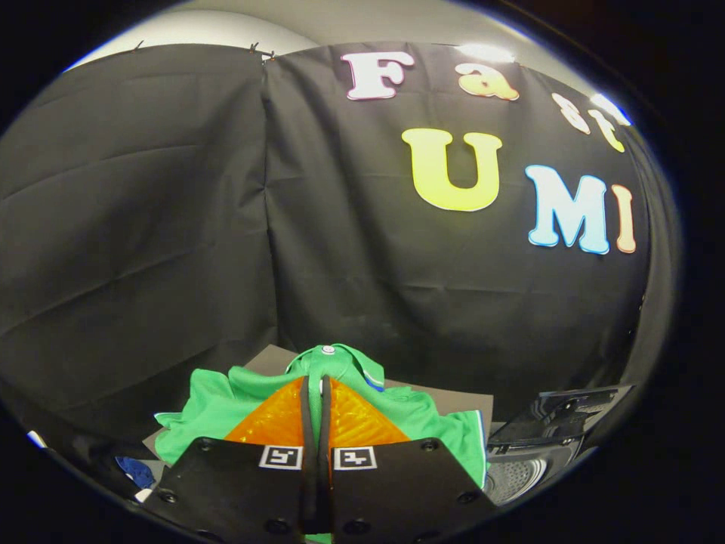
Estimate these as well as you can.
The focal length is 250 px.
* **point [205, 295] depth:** 65 cm
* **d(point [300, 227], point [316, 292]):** 28 cm
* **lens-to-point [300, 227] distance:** 82 cm
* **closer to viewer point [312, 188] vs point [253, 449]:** point [253, 449]
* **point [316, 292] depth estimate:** 89 cm
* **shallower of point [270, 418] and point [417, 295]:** point [270, 418]
